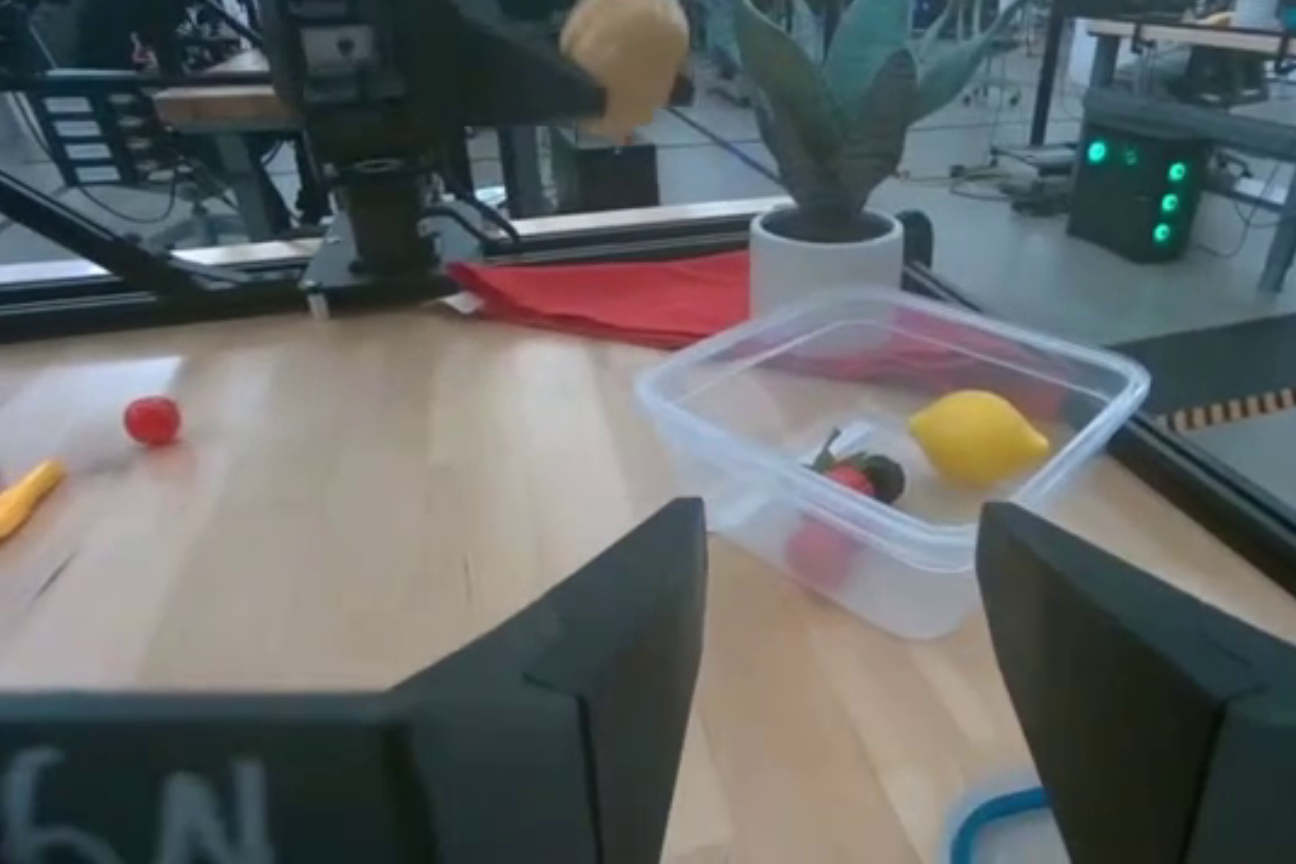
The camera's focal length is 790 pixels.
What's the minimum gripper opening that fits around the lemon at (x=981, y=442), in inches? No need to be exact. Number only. 2
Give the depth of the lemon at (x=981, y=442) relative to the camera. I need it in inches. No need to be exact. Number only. 14
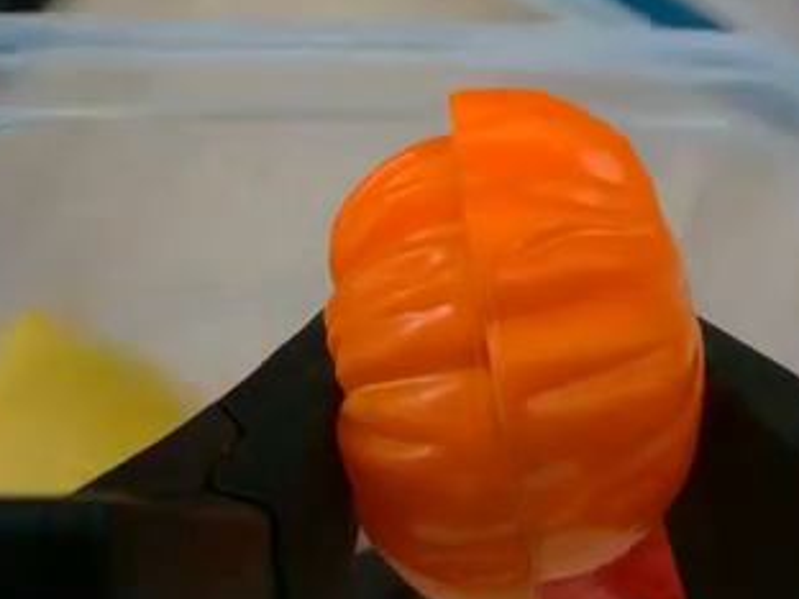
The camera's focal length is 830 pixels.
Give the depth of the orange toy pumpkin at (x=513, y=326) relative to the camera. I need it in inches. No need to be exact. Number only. 3
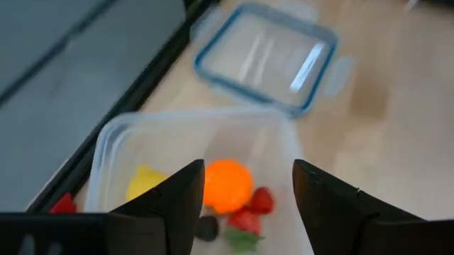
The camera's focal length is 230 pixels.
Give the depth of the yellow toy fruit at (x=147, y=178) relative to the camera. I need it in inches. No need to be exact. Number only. 8
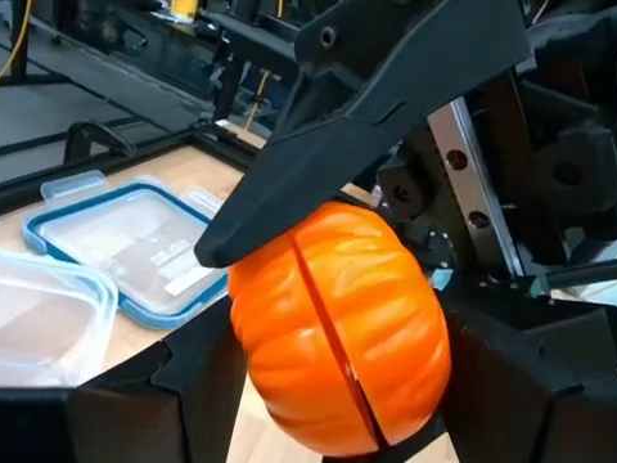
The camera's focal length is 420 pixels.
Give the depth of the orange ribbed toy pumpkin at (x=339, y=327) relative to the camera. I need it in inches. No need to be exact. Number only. 3
